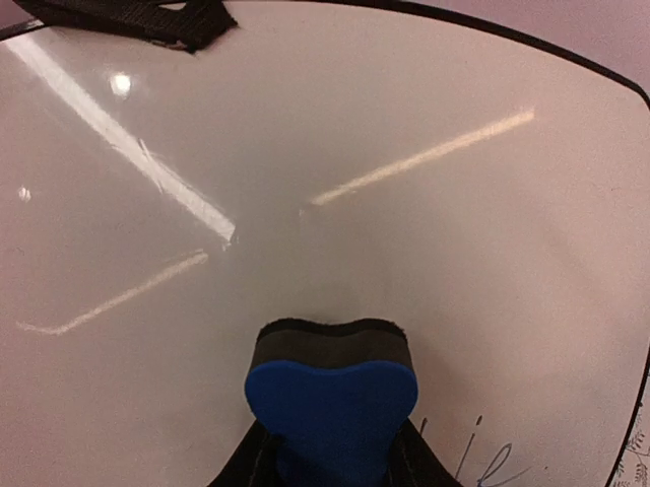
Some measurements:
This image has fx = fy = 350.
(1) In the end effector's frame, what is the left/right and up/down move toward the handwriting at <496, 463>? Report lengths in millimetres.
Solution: 78 millimetres to the right, 60 millimetres down.
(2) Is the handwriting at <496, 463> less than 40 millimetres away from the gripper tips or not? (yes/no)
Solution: No.
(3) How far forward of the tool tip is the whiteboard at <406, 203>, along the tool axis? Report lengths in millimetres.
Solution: 43 millimetres.
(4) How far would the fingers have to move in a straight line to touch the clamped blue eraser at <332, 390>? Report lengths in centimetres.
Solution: 3.5 centimetres.
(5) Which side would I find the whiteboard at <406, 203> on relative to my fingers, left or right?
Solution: Right.
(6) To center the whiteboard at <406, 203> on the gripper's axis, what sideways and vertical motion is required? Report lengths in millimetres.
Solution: 25 millimetres to the right, 51 millimetres up.
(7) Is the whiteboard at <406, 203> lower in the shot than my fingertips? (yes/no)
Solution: No.
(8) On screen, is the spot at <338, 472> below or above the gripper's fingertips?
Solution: Below.
